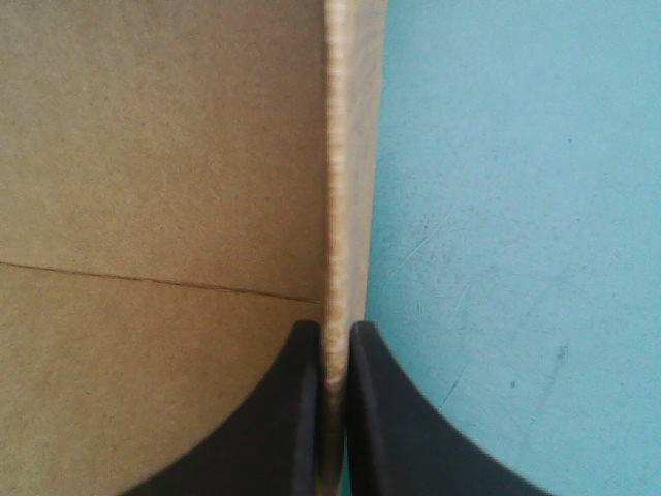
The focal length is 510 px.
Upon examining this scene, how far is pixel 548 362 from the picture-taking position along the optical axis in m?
0.338

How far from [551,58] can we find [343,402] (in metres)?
0.353

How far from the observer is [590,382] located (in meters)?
0.333

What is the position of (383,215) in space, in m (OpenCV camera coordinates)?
(0.039, -0.006, 0.365)

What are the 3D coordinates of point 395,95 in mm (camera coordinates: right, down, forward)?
(49, -95, 381)

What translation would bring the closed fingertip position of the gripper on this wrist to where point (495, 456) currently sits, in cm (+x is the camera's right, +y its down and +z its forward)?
(10.5, 11.7, 20.7)

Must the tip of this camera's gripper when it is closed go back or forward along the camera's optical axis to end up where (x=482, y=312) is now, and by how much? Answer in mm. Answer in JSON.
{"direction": "forward", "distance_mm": 225}

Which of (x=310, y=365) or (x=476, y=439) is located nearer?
(x=310, y=365)

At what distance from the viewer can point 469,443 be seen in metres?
0.072

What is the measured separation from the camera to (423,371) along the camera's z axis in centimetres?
34.3

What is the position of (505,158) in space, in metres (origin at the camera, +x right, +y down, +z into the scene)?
(0.126, -0.046, 0.366)

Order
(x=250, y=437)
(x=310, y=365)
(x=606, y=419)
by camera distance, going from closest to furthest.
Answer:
(x=250, y=437), (x=310, y=365), (x=606, y=419)

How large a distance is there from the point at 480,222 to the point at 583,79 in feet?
0.427

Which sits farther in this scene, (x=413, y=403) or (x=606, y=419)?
(x=606, y=419)

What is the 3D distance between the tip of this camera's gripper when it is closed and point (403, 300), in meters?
0.237

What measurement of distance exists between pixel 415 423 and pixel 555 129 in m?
0.339

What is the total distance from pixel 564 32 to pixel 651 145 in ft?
0.336

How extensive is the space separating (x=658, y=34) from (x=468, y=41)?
5.34 inches

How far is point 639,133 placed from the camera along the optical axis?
0.361 meters

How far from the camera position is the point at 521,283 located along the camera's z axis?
13.72 inches

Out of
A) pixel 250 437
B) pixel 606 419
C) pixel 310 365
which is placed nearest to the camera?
pixel 250 437

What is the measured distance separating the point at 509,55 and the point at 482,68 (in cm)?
2.2

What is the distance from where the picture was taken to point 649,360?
0.333 m

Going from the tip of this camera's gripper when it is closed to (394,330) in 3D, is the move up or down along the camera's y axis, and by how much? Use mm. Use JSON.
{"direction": "down", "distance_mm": 41}

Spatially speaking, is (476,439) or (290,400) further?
(476,439)

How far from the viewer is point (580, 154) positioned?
0.362 meters

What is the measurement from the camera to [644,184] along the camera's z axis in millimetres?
354
